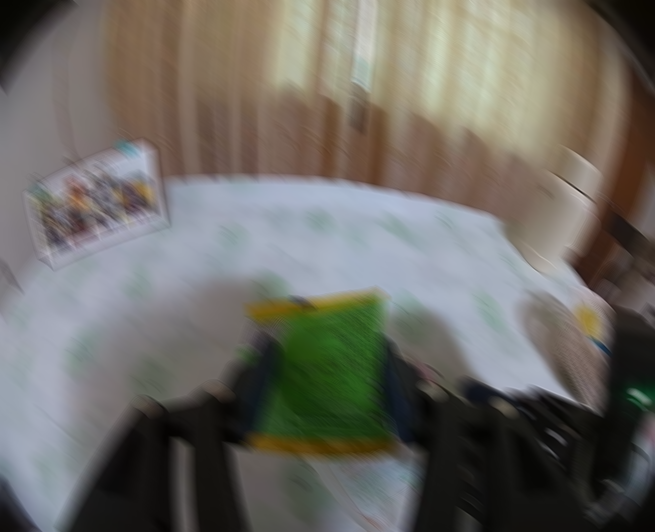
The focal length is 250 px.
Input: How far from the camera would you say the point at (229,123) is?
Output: Approximately 68.7 cm.
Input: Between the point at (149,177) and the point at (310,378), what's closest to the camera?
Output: The point at (310,378).
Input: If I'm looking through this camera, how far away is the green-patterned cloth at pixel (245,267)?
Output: Approximately 29.8 cm.
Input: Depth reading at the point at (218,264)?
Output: Approximately 29.7 cm.
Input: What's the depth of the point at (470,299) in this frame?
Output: Approximately 29.2 cm.
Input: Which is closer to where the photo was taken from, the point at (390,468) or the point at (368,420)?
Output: The point at (368,420).
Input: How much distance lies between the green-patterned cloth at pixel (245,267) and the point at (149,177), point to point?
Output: Approximately 24.8 cm.
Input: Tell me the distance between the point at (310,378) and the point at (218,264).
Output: Approximately 23.4 cm.
